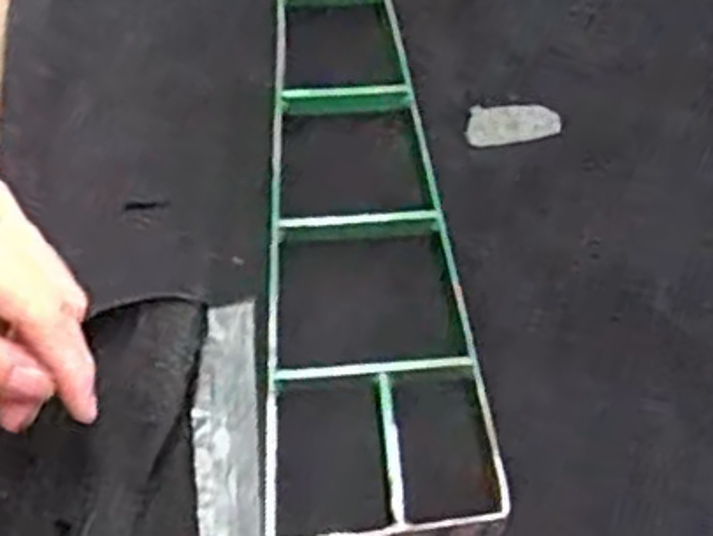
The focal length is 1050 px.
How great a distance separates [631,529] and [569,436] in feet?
0.17

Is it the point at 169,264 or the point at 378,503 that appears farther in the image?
the point at 169,264

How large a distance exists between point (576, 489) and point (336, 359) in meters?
0.13

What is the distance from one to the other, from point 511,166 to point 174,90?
205 mm

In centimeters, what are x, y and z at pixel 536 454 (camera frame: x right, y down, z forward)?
(8.6, 8.8, 50.4)

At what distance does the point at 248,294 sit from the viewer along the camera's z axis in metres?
0.53

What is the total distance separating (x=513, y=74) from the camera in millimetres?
613

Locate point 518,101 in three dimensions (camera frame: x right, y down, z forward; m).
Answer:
(0.095, -0.098, 0.603)

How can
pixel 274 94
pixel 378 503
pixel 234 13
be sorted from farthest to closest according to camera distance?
pixel 234 13 → pixel 274 94 → pixel 378 503

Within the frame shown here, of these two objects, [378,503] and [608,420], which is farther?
[608,420]

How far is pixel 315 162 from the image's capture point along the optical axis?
595 millimetres

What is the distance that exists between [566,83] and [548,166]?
0.06 meters

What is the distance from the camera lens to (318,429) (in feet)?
1.56

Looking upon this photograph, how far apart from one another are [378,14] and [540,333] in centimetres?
21.9

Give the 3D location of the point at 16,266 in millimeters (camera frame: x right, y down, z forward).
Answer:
(-120, -1, 380)

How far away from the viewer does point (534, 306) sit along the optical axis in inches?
21.07

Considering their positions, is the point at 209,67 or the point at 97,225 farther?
the point at 209,67

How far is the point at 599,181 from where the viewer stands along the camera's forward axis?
1.816 feet

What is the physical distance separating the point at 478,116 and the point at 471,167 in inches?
1.50

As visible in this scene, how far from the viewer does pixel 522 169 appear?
57.4 centimetres

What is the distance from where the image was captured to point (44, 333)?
1.255ft

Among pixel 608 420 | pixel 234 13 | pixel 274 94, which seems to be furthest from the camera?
pixel 234 13

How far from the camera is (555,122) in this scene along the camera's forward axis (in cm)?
58.6
